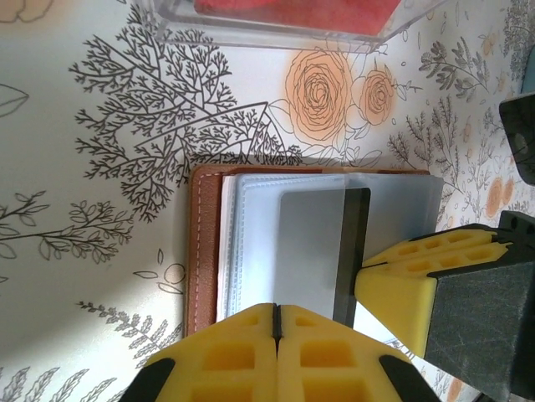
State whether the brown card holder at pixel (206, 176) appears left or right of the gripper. left
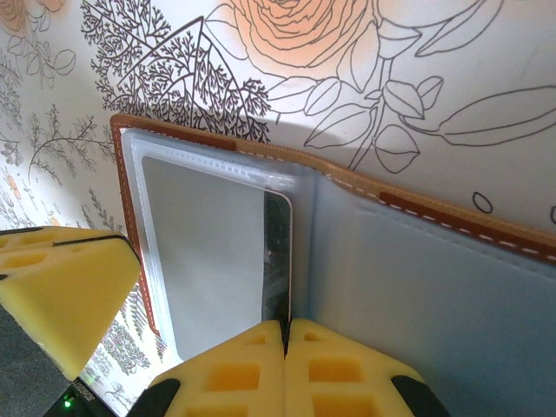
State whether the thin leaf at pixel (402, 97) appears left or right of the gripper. right
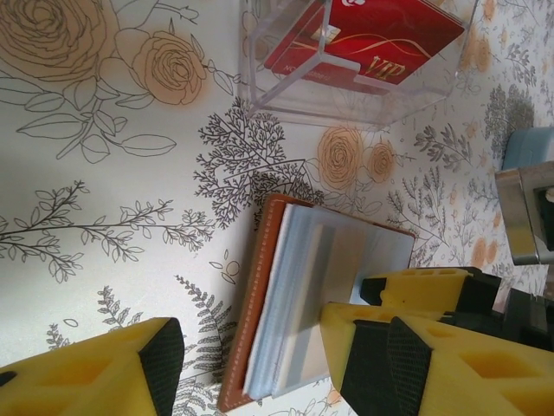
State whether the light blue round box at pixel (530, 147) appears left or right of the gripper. right
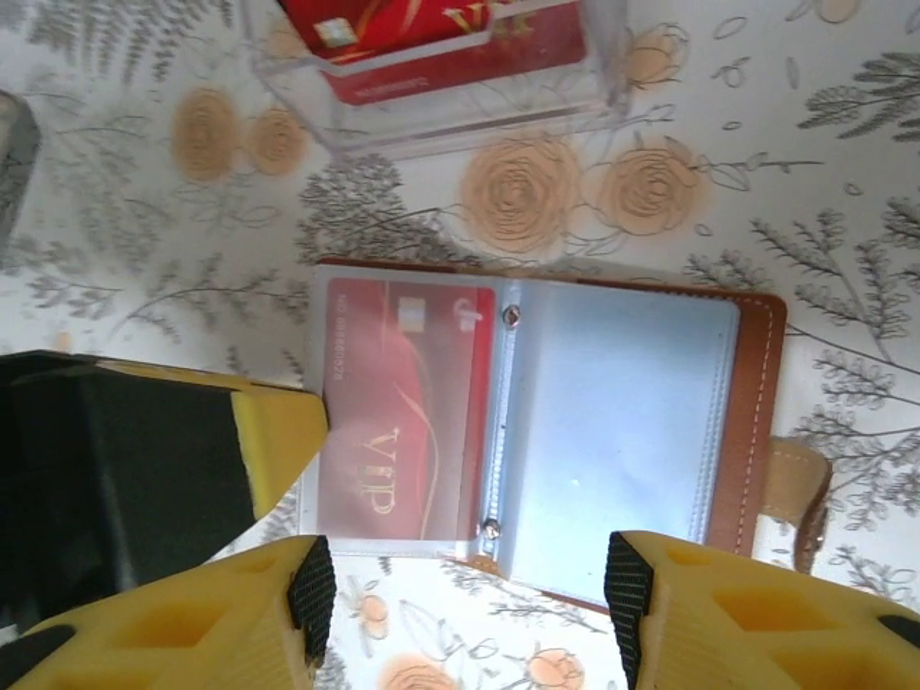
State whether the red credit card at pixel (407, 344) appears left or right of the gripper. left
